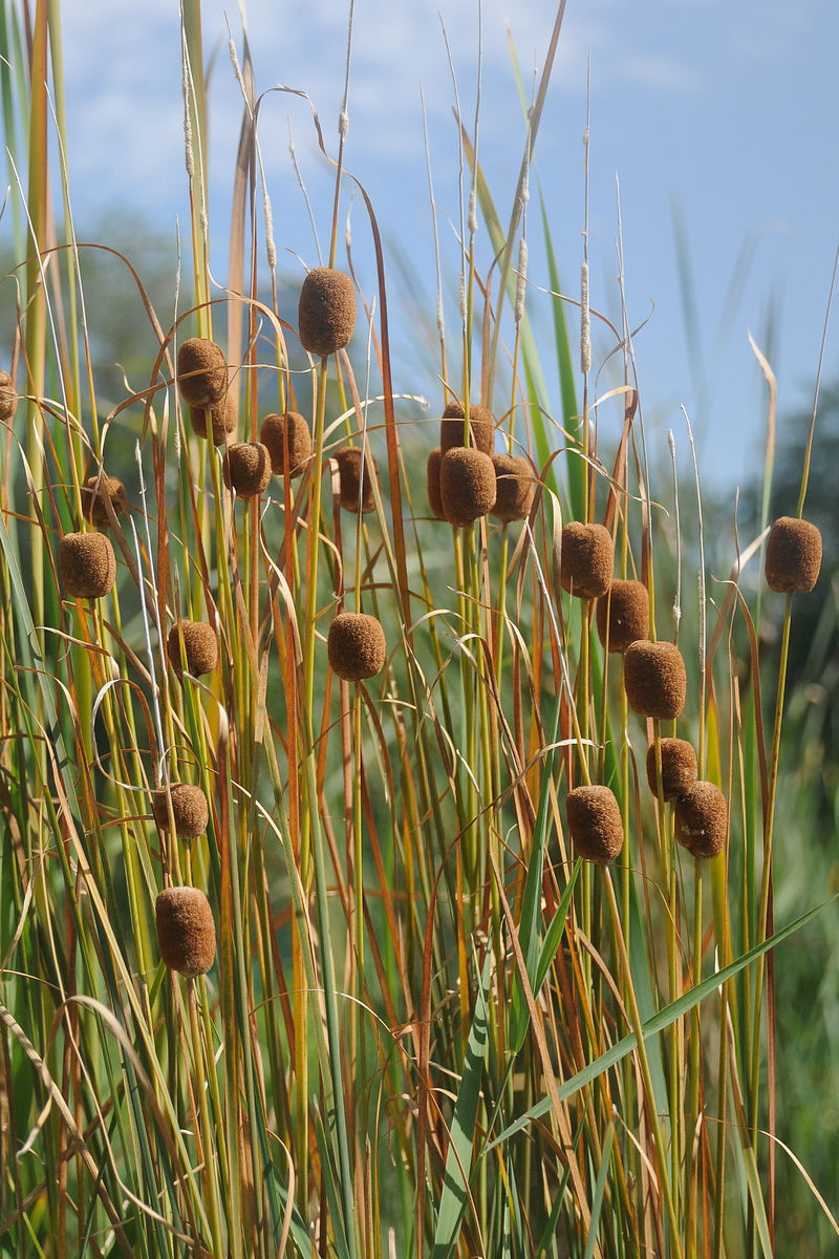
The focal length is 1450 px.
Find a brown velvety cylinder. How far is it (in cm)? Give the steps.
Location: (326, 311)
Edges: (322, 355), (329, 267)
Span in pixels = √((329 - 322)² + (355 - 267)²) = 88 px
Real span ≈ 3.8 cm
Distance = focal length × real span / span in pixels = 1450 × 3.8 / 88 = 62.6 cm
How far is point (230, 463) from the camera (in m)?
0.65
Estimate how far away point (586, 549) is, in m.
0.66
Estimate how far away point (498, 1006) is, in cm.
72.2
